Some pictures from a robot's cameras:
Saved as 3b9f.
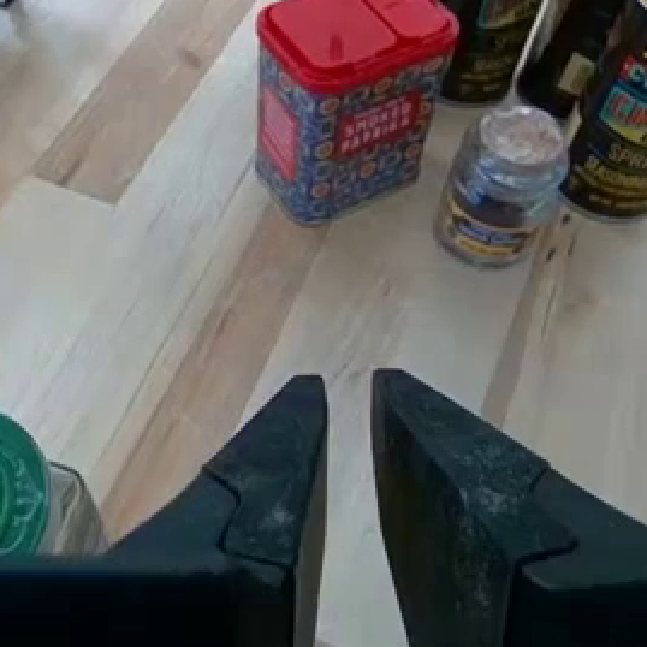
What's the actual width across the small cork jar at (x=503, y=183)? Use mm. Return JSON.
{"value_mm": 40}
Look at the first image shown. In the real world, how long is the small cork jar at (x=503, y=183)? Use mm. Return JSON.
{"value_mm": 64}
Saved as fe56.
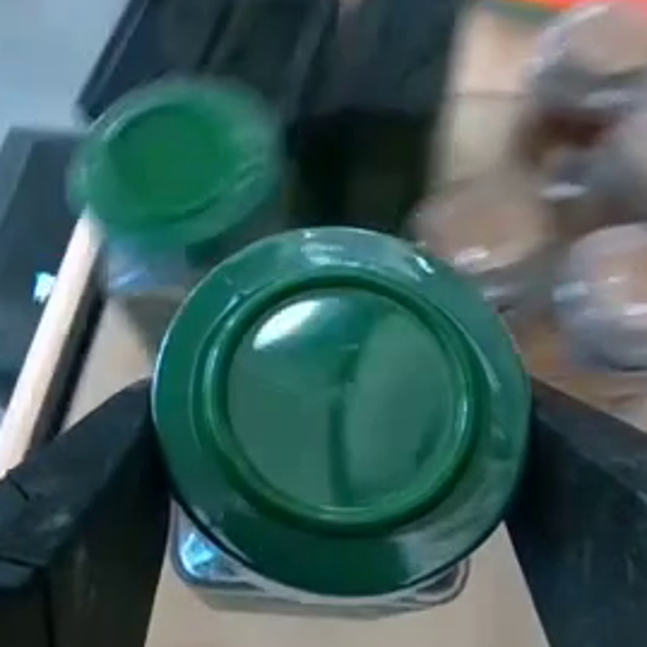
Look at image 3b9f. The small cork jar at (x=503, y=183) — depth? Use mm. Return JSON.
{"value_mm": 280}
